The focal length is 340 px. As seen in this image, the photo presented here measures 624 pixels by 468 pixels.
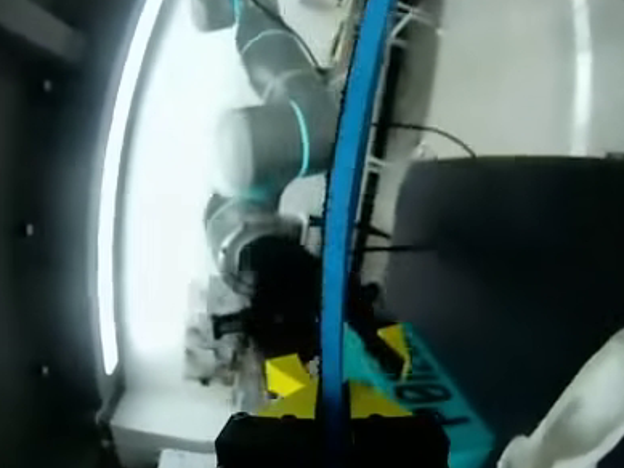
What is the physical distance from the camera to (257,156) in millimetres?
358

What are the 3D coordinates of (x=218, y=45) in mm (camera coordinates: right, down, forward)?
(-883, -1748, 2711)

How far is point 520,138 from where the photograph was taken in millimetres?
1377

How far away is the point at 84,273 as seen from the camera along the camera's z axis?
2.633m

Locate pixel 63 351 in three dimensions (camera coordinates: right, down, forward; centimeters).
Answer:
(-264.6, 116.9, 269.4)

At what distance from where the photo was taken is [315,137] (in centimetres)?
37.5

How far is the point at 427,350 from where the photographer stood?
63.1 cm

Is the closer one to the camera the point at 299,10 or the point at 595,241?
the point at 595,241

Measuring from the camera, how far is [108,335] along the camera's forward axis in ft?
9.398

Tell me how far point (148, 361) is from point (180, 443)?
37.92 inches

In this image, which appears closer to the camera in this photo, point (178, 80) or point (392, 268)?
point (392, 268)

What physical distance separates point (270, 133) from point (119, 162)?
308.8cm

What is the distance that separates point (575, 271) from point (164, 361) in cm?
376.5

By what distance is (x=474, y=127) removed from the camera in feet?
5.813

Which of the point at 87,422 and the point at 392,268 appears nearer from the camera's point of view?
the point at 392,268

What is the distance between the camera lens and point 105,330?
2.780m

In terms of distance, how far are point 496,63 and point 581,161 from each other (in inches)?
66.35

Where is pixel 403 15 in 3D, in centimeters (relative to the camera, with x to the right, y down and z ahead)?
(75.7, -194.8, 245.6)

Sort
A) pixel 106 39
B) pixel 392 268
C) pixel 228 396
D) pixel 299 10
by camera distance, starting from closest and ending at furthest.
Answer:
1. pixel 392 268
2. pixel 106 39
3. pixel 299 10
4. pixel 228 396

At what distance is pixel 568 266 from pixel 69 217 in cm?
337.1

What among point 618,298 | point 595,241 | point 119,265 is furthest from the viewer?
point 119,265

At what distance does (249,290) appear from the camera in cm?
27.7

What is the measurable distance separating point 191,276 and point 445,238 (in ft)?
9.326
